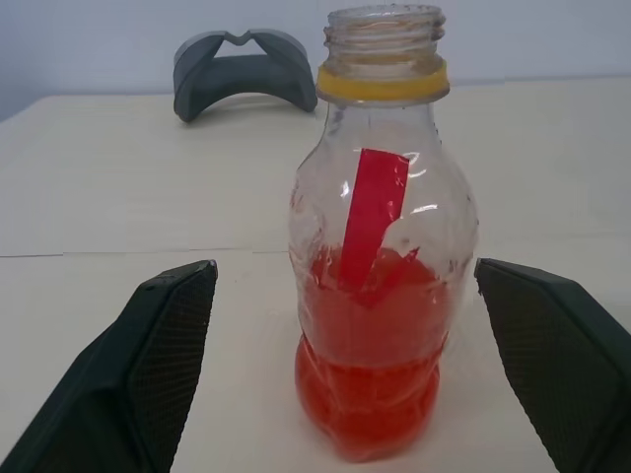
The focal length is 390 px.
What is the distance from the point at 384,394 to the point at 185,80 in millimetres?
414

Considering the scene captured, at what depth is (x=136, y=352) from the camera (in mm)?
61

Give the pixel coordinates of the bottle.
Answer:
(383, 265)

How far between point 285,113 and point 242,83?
67 millimetres

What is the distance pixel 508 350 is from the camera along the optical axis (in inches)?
3.43

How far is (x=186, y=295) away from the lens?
0.266 ft

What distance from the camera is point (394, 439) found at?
15.1 centimetres

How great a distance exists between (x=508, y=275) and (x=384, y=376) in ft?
0.220

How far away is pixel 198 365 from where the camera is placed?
0.086 metres

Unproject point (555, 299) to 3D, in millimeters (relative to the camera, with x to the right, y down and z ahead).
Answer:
(44, 11, 70)

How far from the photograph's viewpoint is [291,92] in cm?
49.0

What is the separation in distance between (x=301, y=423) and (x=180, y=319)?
0.118 meters

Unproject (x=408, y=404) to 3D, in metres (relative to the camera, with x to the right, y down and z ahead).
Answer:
(0.036, 0.063, 0.147)

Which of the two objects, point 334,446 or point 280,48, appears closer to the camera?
point 334,446

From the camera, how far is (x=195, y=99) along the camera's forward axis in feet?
1.489

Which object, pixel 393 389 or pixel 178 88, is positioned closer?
pixel 393 389

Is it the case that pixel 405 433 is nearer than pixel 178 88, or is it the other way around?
pixel 405 433

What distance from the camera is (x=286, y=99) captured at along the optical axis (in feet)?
1.666
